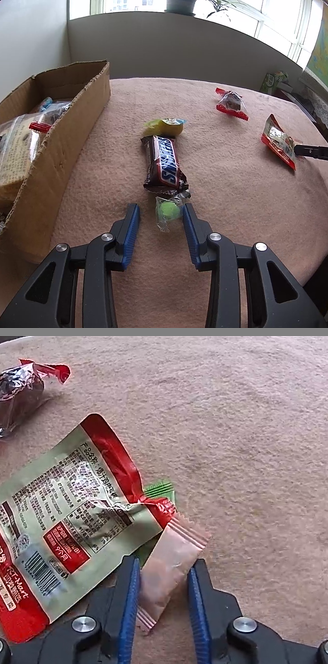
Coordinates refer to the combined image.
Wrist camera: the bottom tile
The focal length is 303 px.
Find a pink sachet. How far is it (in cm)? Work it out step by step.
Position in the image: (168, 568)
Edge pixels: (145, 561), (181, 584)
Apparent size = sqrt((181 - 145)^2 + (584 - 561)^2) = 43 px
Physical size: about 1.7 cm
Depth = focal length * physical size / apparent size = 303 * 1.7 / 43 = 12.0 cm
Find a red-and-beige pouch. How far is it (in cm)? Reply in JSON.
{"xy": [55, 524], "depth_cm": 12.9}
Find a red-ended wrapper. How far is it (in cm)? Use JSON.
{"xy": [16, 396], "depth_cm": 17.4}
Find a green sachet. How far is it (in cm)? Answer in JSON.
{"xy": [158, 490], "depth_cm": 14.9}
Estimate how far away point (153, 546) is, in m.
0.13
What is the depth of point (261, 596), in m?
0.12
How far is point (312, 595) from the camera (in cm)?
11.0
